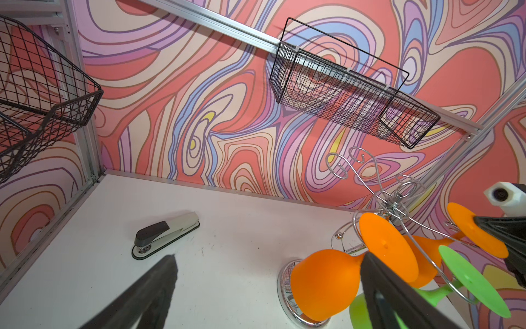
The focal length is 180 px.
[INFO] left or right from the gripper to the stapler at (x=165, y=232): left
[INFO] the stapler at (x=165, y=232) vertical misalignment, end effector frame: down: 9 inches
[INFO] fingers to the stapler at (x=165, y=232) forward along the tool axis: 10 inches
